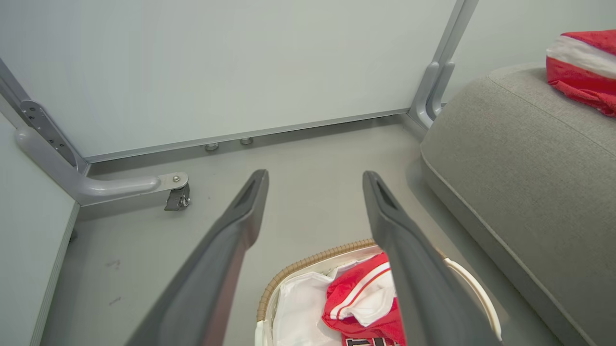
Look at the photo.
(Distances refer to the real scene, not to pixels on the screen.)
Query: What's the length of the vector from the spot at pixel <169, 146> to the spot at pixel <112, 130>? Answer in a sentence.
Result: The distance separating the spot at pixel <169, 146> and the spot at pixel <112, 130> is roughly 11.8 cm.
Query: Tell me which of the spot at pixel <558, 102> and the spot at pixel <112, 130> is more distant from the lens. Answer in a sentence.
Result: Ranking the spot at pixel <558, 102> and the spot at pixel <112, 130> by depth, the farther comes out as the spot at pixel <112, 130>.
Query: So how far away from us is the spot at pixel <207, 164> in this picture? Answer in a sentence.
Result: The spot at pixel <207, 164> appears at a camera distance of 64.8 cm.
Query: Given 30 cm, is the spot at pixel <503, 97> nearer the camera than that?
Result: No.
